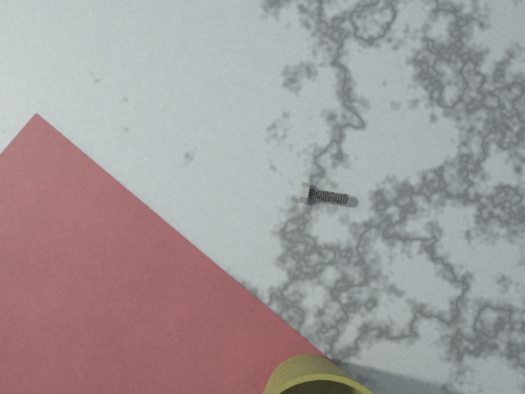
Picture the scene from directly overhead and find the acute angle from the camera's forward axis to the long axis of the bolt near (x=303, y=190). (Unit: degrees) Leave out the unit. 80
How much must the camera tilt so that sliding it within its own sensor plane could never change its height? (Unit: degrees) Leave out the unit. 3
